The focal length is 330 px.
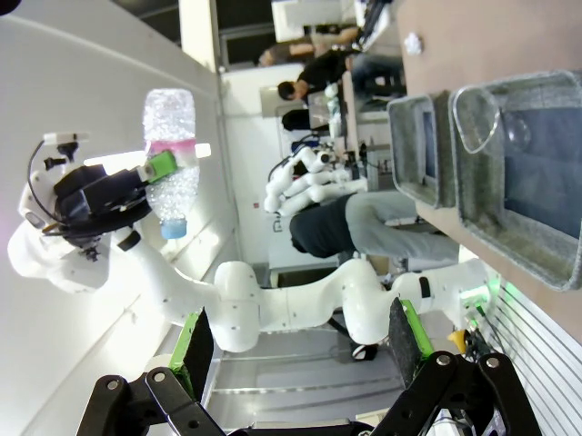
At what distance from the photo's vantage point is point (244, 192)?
667.5cm

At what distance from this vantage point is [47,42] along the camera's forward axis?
1563 mm

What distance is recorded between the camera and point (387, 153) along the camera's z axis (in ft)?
7.49

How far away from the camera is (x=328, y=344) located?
4.44 m

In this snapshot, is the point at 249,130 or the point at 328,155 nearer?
the point at 328,155

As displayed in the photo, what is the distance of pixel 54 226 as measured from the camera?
33.7 cm

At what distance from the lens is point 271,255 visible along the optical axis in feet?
21.57

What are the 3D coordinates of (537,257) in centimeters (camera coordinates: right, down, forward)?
(32.4, 4.3, 34.9)

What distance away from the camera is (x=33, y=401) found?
4.004ft

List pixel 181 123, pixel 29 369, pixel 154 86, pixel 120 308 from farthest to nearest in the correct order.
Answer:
1. pixel 154 86
2. pixel 120 308
3. pixel 29 369
4. pixel 181 123

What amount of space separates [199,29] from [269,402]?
6.38m

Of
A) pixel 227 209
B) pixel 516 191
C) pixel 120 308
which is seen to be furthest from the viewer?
pixel 227 209

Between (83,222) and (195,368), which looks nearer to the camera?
(195,368)

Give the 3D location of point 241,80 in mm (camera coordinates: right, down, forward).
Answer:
(-975, -2903, 6238)

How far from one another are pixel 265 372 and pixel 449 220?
12.370ft

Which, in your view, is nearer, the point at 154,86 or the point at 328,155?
the point at 328,155

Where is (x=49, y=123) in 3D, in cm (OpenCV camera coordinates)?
(-155.6, -65.3, 168.9)

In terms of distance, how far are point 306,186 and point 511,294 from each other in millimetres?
1798

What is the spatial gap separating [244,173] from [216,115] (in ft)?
4.18

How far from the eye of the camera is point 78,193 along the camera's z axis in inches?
13.78

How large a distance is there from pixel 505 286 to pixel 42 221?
90.7 cm

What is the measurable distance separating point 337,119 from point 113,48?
2115mm

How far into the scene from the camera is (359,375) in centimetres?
380.5
